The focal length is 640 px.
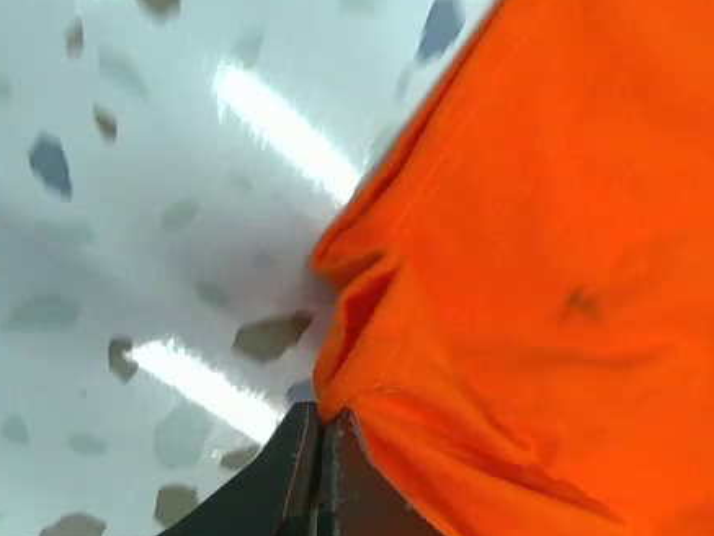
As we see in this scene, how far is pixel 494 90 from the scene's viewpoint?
210 millimetres

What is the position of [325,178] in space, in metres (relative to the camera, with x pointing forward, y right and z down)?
(0.197, -0.010, -0.027)

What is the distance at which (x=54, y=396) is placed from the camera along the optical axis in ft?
0.598

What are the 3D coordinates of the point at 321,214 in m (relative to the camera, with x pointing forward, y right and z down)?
(0.199, -0.011, -0.016)

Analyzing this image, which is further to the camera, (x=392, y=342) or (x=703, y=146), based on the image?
(x=703, y=146)

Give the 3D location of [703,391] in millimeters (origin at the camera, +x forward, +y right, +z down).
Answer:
(264, 147, 52)

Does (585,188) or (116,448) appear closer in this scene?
(116,448)

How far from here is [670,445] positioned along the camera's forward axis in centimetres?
26.4

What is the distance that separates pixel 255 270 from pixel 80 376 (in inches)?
2.35

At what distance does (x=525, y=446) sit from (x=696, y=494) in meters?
0.102

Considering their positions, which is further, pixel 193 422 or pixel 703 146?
pixel 703 146

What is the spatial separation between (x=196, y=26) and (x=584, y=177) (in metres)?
0.139

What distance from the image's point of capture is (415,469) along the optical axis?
21.9 cm

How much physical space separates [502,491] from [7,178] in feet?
0.623

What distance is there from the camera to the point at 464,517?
230 mm

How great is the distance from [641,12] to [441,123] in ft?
0.270

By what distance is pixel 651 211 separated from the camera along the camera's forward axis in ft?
0.795

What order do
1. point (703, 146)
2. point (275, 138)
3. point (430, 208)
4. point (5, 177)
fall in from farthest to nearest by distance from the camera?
point (703, 146) > point (430, 208) > point (275, 138) > point (5, 177)

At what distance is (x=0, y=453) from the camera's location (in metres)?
0.180

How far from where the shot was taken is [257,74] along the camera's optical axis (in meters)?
0.182

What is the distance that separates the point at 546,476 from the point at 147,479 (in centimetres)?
14.9

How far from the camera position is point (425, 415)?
220 mm

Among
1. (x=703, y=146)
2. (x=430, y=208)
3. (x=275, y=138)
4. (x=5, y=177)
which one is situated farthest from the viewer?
(x=703, y=146)
